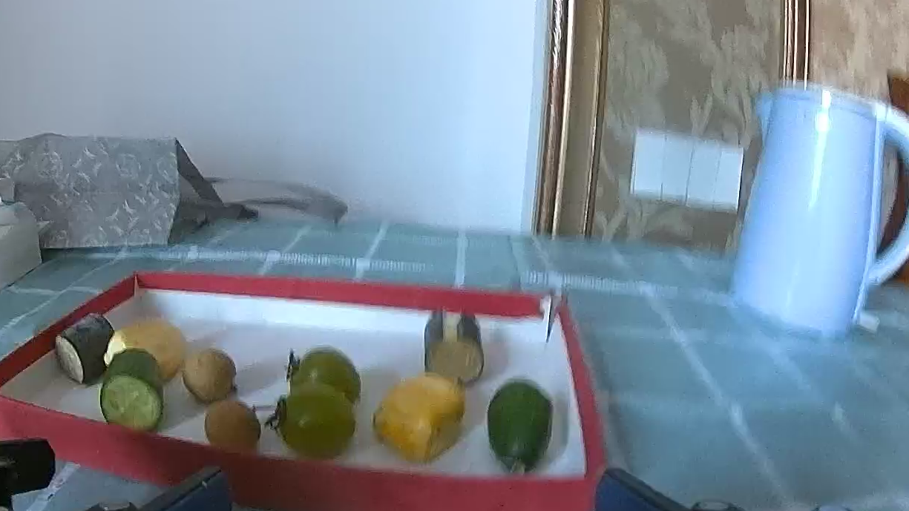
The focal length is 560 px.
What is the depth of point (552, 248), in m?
0.618
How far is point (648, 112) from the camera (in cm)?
66.3
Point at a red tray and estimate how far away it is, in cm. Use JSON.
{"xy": [460, 495], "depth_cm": 20.2}
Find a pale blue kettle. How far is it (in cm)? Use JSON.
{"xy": [806, 263], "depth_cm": 42.6}
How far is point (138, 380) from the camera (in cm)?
25.3
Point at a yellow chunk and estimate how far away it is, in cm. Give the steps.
Pixel: (419, 417)
Endpoints: (397, 451), (449, 379)
Apparent span = √((449 - 397)² + (451 - 379)²) = 89 px
Physical span ≈ 4.4 cm
Distance from the camera = focal length · physical span / apparent span = 560 · 4.4 / 89 = 27.7 cm
